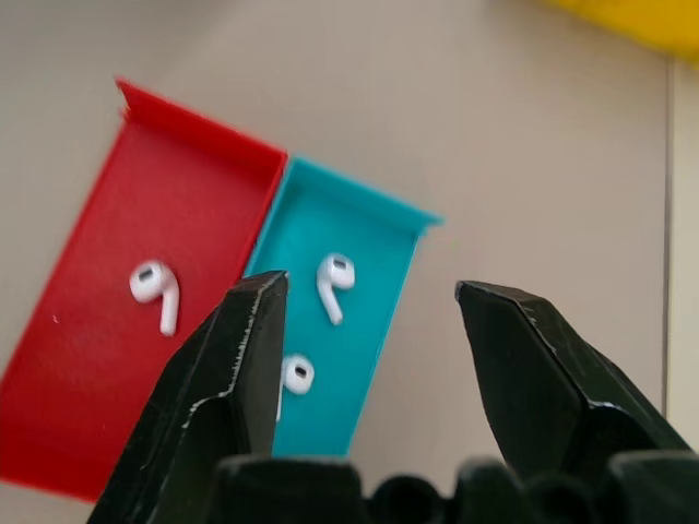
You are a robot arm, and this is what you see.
Operator: closer to camera: the surface at column 174, row 75 or the surface at column 454, row 18?
Robot: surface at column 174, row 75
Operator: Please tell me the depth of the surface at column 74, row 345 as seen from the camera. I need it in m. Number only.
Robot: 0.175
Operator: How far back from the lens is the surface at column 169, row 338? I need it in m. Number only.
Robot: 0.183
Operator: Looking at this photo, what's the depth of the surface at column 501, row 309? I need it in m. Number only.
Robot: 0.082
Operator: The surface at column 516, row 352 — depth? I need it in m. Number only.
Robot: 0.076
